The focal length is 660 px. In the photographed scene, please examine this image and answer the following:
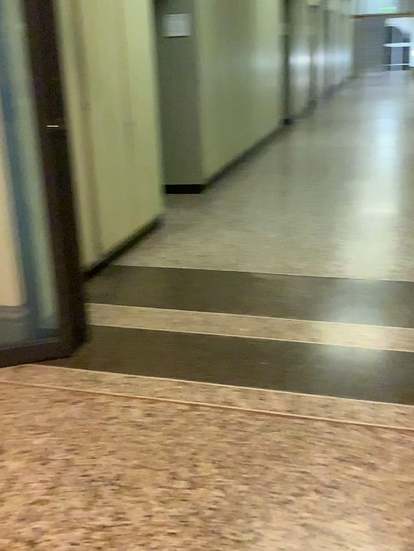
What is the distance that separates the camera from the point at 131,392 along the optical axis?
2960 millimetres

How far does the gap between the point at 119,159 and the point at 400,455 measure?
125 inches

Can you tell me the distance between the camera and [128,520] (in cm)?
216

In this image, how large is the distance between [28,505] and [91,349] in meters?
1.21

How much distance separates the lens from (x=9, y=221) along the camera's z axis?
3.26 meters

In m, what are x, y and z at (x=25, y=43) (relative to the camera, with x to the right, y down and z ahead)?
(-0.81, -1.04, 2.90)

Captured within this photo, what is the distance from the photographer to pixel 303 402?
282cm

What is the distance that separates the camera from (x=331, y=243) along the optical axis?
4.86 meters

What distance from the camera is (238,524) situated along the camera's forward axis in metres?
2.14

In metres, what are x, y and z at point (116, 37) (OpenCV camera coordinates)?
(-0.65, -1.71, 4.67)

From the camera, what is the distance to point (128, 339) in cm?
349

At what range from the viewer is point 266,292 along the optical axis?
4.03 metres

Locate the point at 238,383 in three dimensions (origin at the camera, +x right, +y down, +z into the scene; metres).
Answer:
(0.14, 0.48, 3.00)

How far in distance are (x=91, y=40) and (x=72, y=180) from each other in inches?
37.3

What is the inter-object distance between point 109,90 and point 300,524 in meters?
3.42

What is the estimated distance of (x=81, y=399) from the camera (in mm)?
2922
